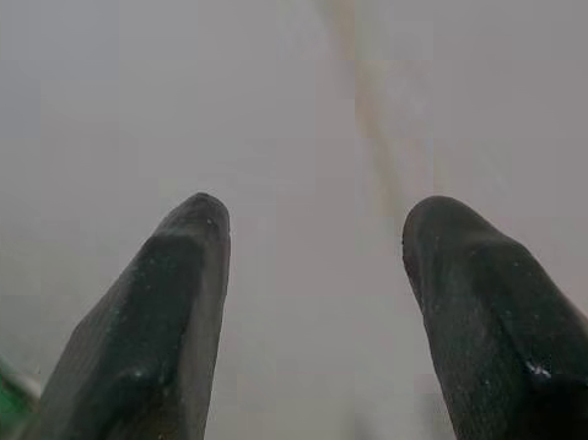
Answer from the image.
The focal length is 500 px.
**Who's farther from the camera here, the spot at [501, 389] or the spot at [446, 343]?**
spot at [446, 343]

**How far back from the lens is the spot at [332, 74]? Report lengths in centimeters. Number only.**
15.1

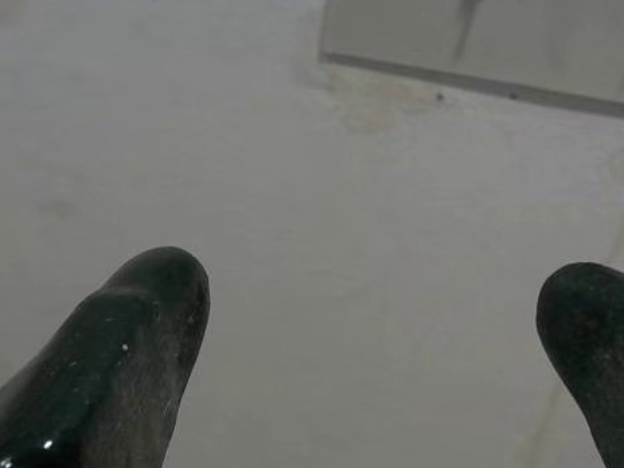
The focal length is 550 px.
**How far back from the lens is the spot at [26, 180]? Report lengths in centimeters. Number only.**
44.4

